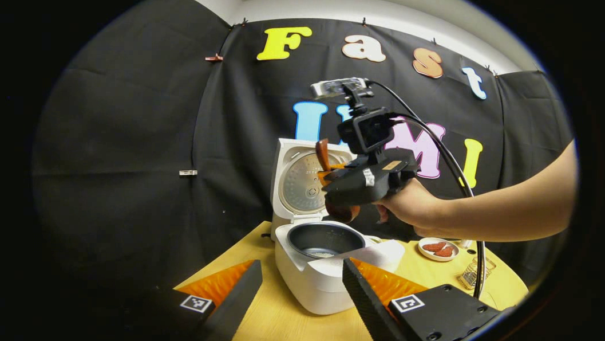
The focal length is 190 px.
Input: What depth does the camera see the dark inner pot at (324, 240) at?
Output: 53.3 centimetres.
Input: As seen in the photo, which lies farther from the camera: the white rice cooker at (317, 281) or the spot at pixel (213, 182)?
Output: The spot at pixel (213, 182).
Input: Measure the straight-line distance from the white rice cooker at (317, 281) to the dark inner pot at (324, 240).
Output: 28.0 centimetres.
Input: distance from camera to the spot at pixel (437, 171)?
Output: 74.5 centimetres.
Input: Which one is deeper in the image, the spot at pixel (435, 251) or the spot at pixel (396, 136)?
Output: The spot at pixel (396, 136).
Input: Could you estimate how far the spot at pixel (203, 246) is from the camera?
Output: 87.5 centimetres.
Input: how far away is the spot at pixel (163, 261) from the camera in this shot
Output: 61.0 centimetres.
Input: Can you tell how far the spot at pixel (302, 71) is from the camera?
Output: 82.6 centimetres.
